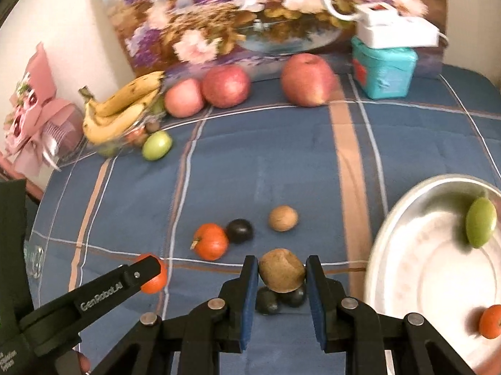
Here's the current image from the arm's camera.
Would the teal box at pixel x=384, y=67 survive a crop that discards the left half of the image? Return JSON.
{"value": "yes"}

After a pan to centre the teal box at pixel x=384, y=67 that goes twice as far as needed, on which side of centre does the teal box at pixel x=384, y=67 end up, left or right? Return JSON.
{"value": "left"}

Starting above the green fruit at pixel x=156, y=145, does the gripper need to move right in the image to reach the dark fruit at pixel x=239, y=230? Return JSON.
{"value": "yes"}

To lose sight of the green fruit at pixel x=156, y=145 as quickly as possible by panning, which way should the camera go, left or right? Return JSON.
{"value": "right"}

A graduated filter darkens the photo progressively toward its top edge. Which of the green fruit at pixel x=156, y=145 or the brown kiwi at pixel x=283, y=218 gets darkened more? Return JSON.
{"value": "the green fruit"}

